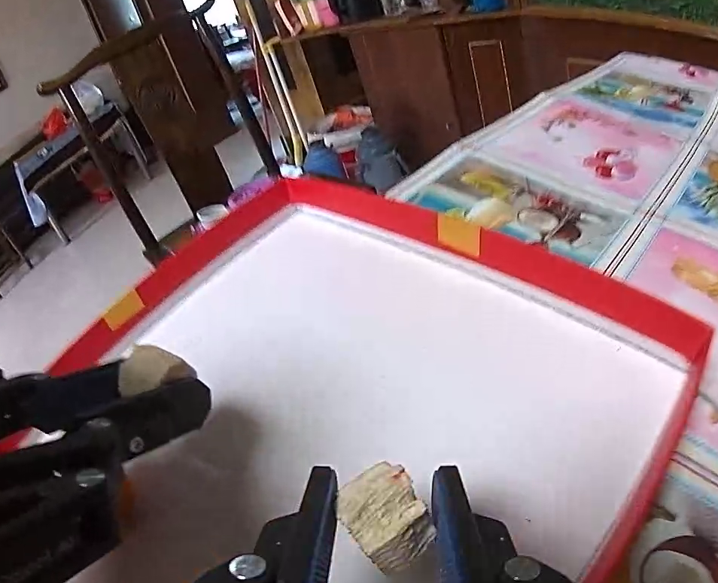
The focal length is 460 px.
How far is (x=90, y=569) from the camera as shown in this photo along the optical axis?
144 millimetres

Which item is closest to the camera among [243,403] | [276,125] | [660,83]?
[243,403]

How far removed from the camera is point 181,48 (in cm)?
288.9

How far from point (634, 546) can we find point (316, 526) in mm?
104

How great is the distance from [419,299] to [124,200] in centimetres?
93.1

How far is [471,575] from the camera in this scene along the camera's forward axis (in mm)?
70

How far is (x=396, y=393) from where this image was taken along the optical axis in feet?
0.574

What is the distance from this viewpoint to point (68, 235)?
2.944m

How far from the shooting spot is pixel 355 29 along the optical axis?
53.74 inches

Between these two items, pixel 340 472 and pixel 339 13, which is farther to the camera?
pixel 339 13

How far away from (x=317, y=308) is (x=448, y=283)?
0.064 meters

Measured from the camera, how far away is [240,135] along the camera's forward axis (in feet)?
10.901

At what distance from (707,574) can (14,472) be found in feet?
0.652

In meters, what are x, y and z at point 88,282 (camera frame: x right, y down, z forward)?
(-1.486, -0.103, 2.251)

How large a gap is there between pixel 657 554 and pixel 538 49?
138.2 centimetres

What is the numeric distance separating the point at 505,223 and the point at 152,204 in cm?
293.2

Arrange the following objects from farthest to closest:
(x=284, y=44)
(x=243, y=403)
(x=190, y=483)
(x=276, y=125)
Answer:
(x=276, y=125), (x=284, y=44), (x=243, y=403), (x=190, y=483)

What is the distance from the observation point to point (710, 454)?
124mm

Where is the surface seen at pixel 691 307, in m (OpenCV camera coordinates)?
(0.153, 0.001, 0.175)

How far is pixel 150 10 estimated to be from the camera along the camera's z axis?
264.4 centimetres

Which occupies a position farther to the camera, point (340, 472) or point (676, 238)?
point (676, 238)

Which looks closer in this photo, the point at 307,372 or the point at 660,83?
the point at 307,372

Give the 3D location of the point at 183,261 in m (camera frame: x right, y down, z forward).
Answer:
(-0.102, -0.020, 0.258)
